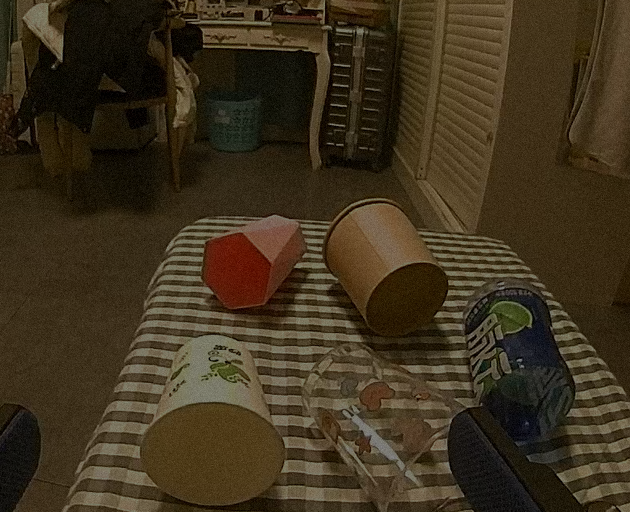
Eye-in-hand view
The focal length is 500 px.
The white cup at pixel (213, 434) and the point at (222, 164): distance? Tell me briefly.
Estimated: 2.28 meters.

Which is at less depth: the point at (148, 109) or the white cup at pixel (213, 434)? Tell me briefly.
The white cup at pixel (213, 434), it seems.

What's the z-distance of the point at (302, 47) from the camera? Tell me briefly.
About 2.17 meters from the camera.

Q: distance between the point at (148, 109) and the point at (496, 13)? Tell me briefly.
1.72 meters or so.

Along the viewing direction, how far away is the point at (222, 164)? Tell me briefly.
Maybe 2.40 meters.

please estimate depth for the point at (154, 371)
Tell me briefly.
I'd estimate 0.33 meters.

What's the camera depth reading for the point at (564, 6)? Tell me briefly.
It's roughly 1.08 meters from the lens.

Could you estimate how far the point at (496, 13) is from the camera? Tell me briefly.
Approximately 1.29 meters.

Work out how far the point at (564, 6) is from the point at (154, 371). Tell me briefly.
That's roughly 1.32 meters.

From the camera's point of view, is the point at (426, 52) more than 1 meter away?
yep

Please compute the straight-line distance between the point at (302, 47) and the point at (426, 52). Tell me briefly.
Estimated: 0.58 meters.

